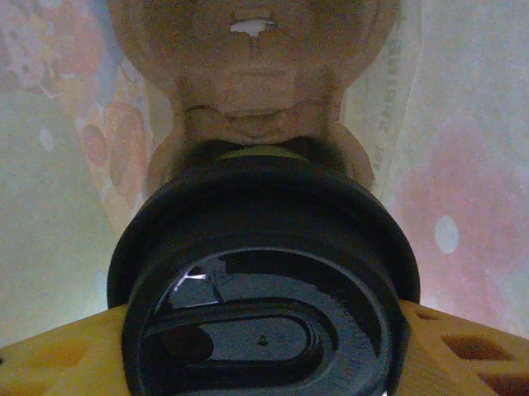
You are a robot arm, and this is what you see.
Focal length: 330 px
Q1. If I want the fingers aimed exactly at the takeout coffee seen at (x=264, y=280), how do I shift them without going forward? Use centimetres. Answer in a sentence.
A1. It needs 0.1 centimeters to the left and 2.6 centimeters up.

